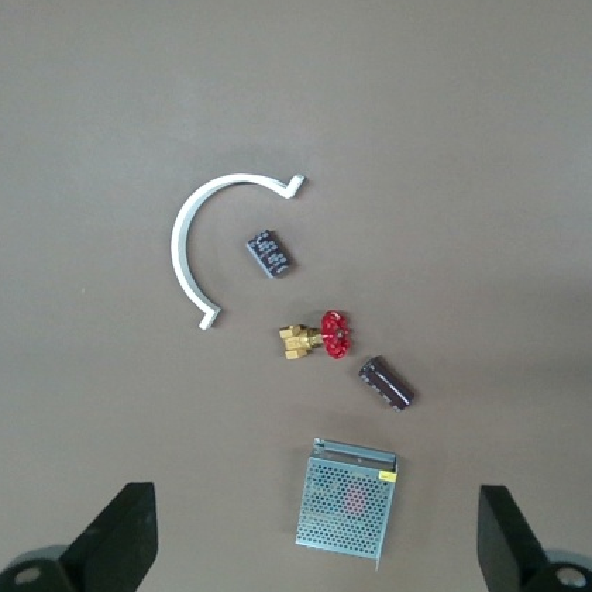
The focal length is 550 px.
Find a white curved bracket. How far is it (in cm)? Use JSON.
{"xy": [185, 217], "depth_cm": 59.2}
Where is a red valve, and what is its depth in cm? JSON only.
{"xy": [336, 331], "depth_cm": 57.4}
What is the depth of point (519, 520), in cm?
12.9
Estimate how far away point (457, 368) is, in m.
0.615
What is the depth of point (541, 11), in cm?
54.9
